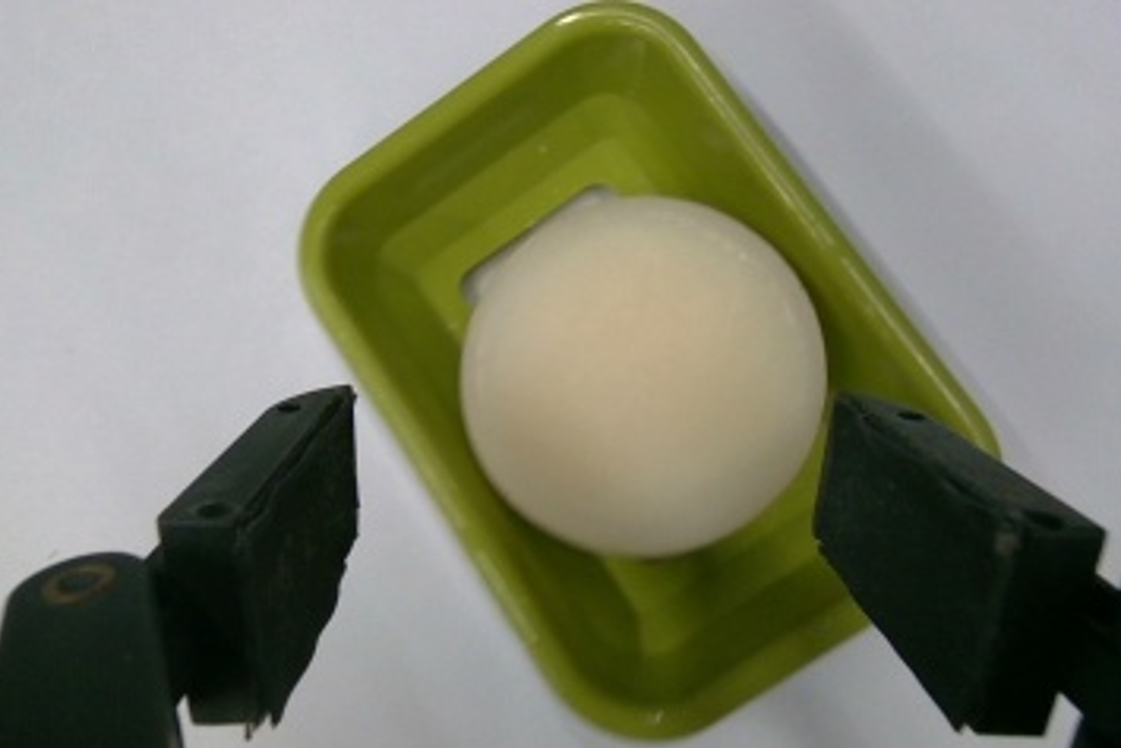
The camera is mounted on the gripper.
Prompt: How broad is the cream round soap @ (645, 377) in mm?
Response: 65 mm.

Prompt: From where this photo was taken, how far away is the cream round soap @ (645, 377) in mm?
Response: 119 mm.

